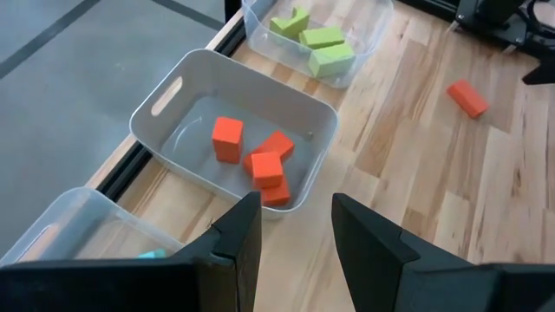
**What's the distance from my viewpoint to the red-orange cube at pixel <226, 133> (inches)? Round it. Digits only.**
12

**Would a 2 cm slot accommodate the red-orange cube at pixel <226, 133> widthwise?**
no

